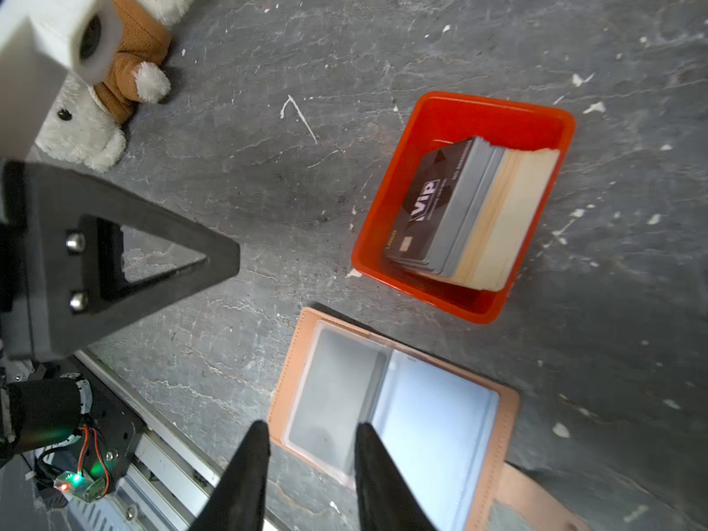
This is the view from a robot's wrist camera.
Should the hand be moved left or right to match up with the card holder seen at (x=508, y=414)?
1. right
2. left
1
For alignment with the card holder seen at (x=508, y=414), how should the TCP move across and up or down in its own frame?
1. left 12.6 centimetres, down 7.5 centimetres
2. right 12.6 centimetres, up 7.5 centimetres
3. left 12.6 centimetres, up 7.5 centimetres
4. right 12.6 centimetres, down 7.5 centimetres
4
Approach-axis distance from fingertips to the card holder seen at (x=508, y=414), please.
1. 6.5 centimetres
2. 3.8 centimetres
1
